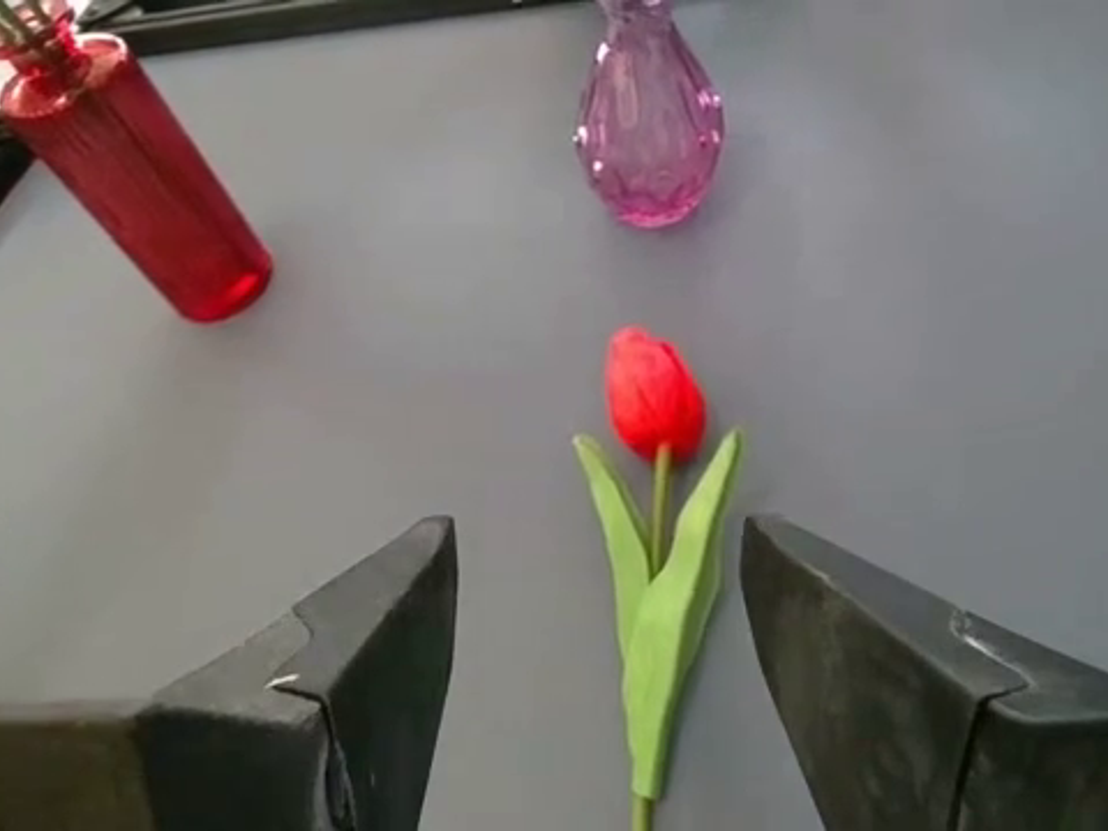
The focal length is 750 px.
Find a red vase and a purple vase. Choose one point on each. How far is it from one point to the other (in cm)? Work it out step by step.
Red vase: at (88, 114), depth ≈ 26.8 cm
Purple vase: at (647, 139), depth ≈ 28.6 cm
Gap across the image ≈ 20.5 cm
Depth gap = 28.6 - 26.8 = 1.8 cm
Distance = sqrt(gap across the image^2 + depth gap^2) = sqrt(20.5^2 + 1.8^2) = 20.6 cm
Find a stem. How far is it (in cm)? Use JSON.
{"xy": [663, 453], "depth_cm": 24.5}
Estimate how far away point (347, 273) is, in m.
0.347
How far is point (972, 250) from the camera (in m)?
0.283
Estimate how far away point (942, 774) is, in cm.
6.2
